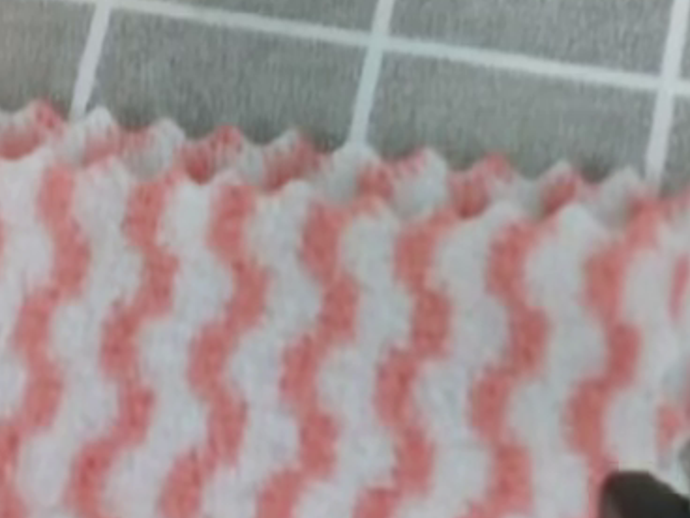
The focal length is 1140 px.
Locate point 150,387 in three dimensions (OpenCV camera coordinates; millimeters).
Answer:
(-31, 21, 183)

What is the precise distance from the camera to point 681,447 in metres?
0.181

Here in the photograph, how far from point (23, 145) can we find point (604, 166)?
0.330ft

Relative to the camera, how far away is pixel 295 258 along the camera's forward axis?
0.187 m

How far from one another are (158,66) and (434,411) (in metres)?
0.079

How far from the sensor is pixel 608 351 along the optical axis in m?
0.179

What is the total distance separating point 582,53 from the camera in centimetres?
20.0

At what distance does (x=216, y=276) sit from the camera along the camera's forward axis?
0.187 m

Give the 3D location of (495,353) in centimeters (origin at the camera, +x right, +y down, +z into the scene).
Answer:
(2.4, 1.5, 18.0)

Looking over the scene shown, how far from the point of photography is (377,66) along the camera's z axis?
20.1 centimetres

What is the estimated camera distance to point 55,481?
17.9 centimetres

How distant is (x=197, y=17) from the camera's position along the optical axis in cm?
20.6

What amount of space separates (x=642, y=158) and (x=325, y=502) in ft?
0.256

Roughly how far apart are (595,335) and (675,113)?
0.043m

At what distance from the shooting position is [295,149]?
0.197 metres

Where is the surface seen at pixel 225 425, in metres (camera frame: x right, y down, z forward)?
(-0.019, 0.026, 0.180)

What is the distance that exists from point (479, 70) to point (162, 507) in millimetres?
91
